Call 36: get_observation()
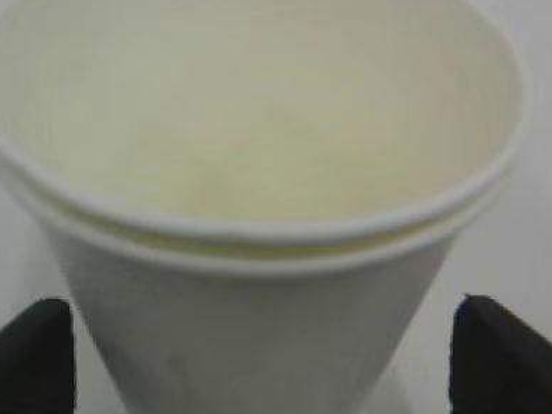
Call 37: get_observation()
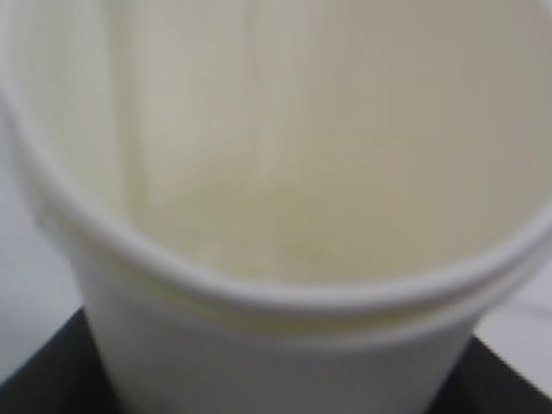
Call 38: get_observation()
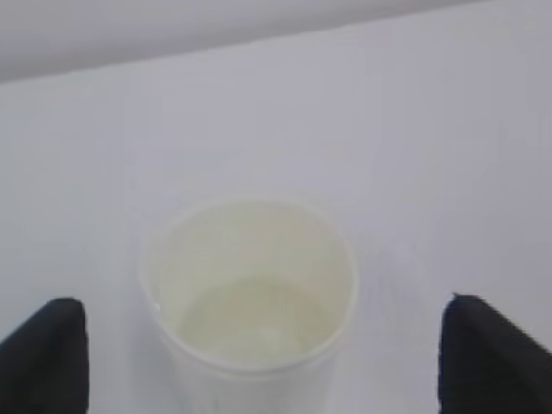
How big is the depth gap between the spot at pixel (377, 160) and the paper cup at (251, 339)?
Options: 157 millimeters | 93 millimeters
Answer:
93 millimeters
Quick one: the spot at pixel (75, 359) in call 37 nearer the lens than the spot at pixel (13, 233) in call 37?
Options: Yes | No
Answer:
Yes
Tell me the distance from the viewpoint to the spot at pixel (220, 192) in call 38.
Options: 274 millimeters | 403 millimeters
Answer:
403 millimeters
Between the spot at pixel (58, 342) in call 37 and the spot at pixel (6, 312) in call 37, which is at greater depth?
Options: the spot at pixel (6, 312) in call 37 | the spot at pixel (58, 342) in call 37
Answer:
the spot at pixel (6, 312) in call 37
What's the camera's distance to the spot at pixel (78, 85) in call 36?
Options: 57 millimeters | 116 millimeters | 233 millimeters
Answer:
116 millimeters
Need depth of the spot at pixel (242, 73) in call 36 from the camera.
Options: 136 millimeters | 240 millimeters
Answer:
136 millimeters
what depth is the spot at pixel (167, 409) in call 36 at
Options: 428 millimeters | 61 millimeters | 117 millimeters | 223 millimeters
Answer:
117 millimeters
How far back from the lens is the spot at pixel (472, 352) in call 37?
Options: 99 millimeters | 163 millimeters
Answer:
99 millimeters
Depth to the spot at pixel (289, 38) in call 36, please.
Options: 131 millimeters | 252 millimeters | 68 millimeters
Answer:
131 millimeters
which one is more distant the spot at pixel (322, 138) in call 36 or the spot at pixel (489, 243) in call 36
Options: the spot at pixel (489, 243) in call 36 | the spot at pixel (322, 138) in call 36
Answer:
the spot at pixel (489, 243) in call 36
